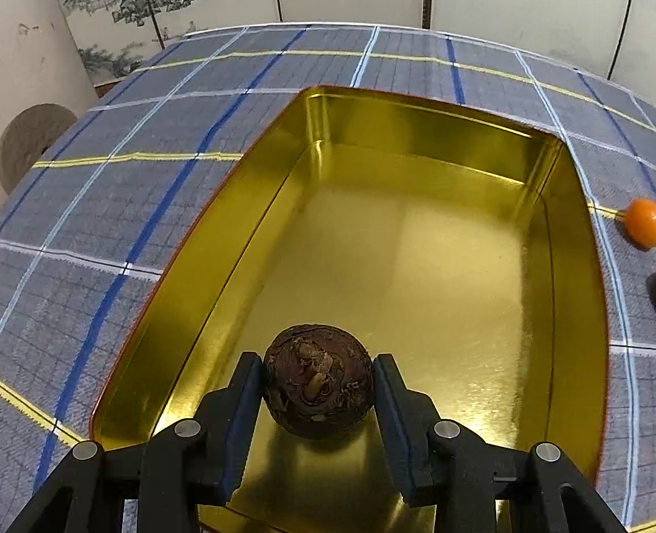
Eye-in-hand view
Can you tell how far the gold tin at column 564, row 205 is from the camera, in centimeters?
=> I'd say 17 cm.
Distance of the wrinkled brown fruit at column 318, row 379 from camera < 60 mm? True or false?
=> False.
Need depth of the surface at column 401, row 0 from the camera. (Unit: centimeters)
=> It's roughly 64 cm from the lens.
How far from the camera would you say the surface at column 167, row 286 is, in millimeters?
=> 130 mm from the camera.
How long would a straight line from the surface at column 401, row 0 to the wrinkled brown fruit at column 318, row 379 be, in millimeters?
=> 875 mm or so.
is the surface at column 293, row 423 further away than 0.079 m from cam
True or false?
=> True.
